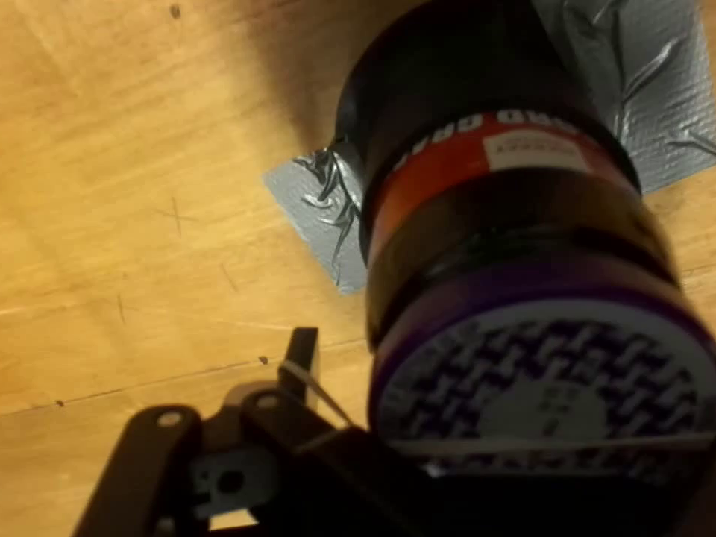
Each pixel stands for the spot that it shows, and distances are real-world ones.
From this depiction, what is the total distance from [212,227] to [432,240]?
157 mm

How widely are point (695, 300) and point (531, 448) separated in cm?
18.9

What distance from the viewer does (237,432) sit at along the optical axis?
0.112 metres

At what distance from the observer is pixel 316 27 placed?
0.193 m

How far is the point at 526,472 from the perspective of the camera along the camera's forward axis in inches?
4.49

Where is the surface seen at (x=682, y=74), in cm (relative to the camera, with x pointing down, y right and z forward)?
(-6.9, 11.5, 19.4)

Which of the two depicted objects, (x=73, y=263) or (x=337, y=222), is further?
(x=73, y=263)

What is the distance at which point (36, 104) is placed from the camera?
21.8 centimetres

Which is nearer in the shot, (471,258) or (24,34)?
(471,258)

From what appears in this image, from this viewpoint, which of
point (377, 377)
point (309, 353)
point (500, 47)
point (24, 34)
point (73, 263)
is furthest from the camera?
point (73, 263)

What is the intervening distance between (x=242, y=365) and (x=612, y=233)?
0.234 metres

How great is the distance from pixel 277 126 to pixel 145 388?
18.6 centimetres

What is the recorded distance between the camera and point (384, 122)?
0.551 ft

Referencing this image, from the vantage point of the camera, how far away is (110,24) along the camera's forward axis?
0.198 meters

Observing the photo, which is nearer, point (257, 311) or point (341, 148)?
point (341, 148)

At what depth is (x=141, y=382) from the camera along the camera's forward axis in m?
0.316

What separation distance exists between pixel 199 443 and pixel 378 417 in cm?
3.5

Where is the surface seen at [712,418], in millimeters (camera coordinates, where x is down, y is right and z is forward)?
(27, 65, 99)

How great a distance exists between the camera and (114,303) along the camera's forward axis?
28.0 cm

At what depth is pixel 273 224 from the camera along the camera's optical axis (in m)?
0.244

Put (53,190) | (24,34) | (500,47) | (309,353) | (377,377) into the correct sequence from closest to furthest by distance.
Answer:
1. (377,377)
2. (309,353)
3. (500,47)
4. (24,34)
5. (53,190)

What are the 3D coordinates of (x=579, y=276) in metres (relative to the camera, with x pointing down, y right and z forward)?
(0.001, 0.037, 0.092)
